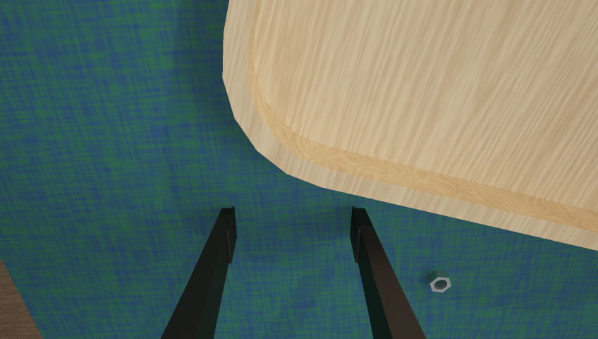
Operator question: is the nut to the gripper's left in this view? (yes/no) No.
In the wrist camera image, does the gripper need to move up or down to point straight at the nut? Down.
